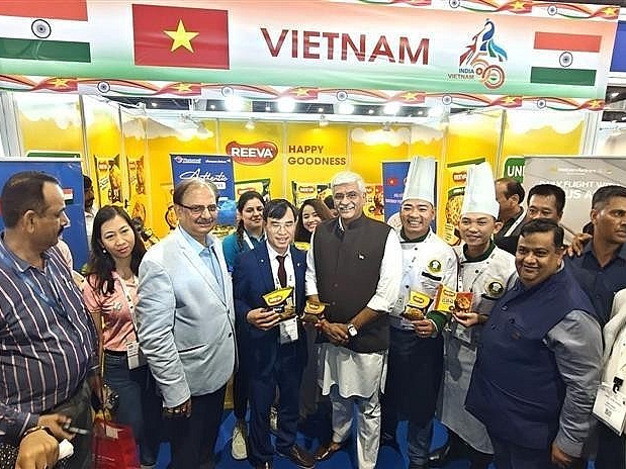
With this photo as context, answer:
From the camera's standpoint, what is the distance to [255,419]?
2.35m

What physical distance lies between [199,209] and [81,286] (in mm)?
796

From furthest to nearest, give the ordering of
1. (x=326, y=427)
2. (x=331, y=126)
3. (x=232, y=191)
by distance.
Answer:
(x=331, y=126) → (x=232, y=191) → (x=326, y=427)

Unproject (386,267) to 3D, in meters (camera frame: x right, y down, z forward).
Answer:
(0.43, 0.19, 2.32)

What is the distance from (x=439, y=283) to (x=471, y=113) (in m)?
4.05

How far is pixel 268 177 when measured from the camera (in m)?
7.88

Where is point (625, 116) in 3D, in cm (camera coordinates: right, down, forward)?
(563, -212, 726)

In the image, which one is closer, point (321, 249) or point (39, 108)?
point (321, 249)

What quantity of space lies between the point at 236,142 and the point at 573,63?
6.16m

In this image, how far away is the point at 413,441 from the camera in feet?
8.12

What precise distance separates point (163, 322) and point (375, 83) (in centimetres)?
176

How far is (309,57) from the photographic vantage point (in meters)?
2.29

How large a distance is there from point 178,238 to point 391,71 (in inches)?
60.5

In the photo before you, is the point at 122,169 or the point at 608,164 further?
the point at 122,169

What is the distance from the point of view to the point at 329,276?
238 cm

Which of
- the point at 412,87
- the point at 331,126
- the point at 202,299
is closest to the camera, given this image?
the point at 202,299

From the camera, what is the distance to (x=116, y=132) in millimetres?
5674

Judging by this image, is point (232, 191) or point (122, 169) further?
point (122, 169)

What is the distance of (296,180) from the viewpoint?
8006 mm

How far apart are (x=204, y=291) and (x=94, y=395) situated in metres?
0.71

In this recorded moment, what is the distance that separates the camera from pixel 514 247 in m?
2.54

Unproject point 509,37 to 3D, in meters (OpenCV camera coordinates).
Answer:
(1.17, -1.17, 2.39)

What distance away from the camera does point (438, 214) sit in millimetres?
6935
